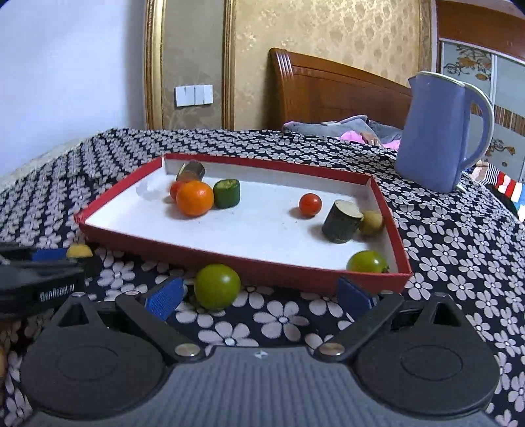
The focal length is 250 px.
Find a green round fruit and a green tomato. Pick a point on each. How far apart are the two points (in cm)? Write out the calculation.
Green round fruit: at (217, 285), depth ≈ 16.1 cm
Green tomato: at (367, 261), depth ≈ 18.1 cm
Gap in the image plane ≈ 11.5 cm
Depth gap = 18.1 - 16.1 = 2.0 cm
Distance = √(gap in the image plane² + depth gap²) = √(11.5² + 2.0²) = 11.7 cm
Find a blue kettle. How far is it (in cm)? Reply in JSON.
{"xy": [436, 131], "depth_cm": 35.7}
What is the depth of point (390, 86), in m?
1.636
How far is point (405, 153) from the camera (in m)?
0.429
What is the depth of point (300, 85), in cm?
117.3
